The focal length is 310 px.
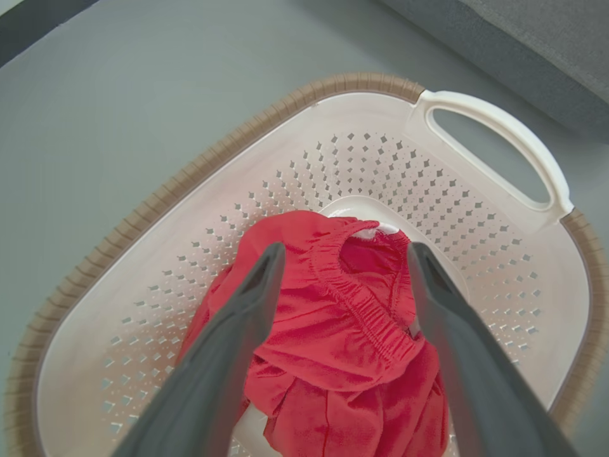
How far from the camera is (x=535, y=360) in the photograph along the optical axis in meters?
0.157

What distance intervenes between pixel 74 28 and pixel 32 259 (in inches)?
11.18

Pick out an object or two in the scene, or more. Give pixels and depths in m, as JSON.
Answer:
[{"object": "seat", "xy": [573, 51], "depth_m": 0.220}, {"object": "basket", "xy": [381, 165], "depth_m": 0.266}]

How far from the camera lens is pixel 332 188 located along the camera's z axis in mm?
298

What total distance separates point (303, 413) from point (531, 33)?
346mm

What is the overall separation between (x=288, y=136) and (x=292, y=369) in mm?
151

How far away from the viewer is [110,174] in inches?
13.45

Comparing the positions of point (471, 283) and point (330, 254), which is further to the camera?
point (471, 283)

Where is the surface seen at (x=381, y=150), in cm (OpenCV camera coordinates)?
(6.5, -6.6, 25.2)

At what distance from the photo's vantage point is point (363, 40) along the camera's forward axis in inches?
15.10

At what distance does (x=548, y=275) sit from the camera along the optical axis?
0.177 m

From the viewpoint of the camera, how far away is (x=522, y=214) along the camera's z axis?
0.188 m

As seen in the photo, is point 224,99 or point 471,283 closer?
point 471,283

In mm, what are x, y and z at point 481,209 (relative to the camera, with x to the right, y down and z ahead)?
(133, -14, 214)

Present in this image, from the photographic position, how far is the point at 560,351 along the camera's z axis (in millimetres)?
146

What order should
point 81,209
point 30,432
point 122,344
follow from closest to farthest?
point 30,432, point 122,344, point 81,209

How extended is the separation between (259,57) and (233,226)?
247 mm

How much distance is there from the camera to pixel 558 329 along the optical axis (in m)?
0.155
